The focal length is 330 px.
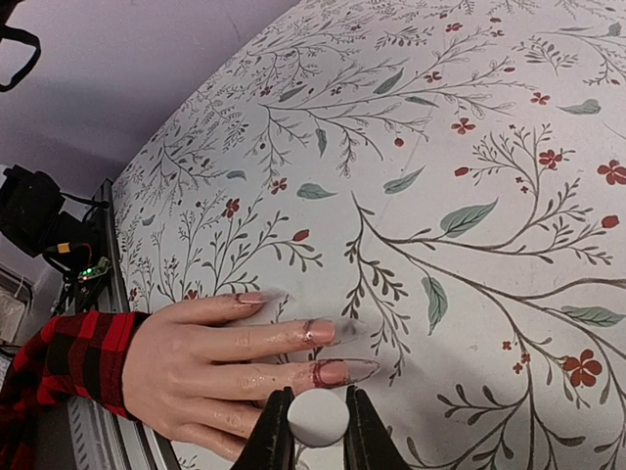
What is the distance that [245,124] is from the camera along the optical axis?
0.324 metres

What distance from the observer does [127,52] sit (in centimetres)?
45.7

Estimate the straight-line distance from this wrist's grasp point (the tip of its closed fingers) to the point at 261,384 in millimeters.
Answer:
50

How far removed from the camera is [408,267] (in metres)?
0.154

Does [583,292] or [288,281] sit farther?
[288,281]

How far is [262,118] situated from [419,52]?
160mm

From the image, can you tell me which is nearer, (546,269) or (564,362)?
(564,362)

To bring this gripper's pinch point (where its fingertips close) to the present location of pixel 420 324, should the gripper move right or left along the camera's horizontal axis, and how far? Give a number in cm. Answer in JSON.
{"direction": "right", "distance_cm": 4.5}

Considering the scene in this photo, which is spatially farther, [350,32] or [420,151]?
[350,32]

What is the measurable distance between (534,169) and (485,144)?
1.32 inches

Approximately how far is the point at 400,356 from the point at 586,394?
0.081m

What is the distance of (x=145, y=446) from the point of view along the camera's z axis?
0.571 feet

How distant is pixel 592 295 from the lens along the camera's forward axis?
101 millimetres

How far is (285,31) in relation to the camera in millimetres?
442

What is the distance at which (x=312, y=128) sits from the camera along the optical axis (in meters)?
0.257

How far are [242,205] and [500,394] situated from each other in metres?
0.210

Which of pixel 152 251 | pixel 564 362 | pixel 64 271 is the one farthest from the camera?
pixel 64 271

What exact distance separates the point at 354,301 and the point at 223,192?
16.5 centimetres

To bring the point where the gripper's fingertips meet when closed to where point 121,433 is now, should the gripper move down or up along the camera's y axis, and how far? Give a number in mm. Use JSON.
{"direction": "down", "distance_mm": 98}

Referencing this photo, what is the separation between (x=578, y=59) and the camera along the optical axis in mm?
155

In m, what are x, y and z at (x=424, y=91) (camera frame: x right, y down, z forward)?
(0.078, -0.100, 0.214)

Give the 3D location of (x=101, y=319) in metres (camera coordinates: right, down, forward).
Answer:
(-0.154, 0.062, 0.202)

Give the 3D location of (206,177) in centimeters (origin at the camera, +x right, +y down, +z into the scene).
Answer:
(-10.4, -5.3, 30.7)

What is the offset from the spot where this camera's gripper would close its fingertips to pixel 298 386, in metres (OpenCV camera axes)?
(-0.008, 0.010, 0.033)

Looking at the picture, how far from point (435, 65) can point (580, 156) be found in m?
0.136

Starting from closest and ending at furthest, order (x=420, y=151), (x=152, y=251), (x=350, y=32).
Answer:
(x=420, y=151) < (x=152, y=251) < (x=350, y=32)

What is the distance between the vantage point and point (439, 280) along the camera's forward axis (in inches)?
5.62
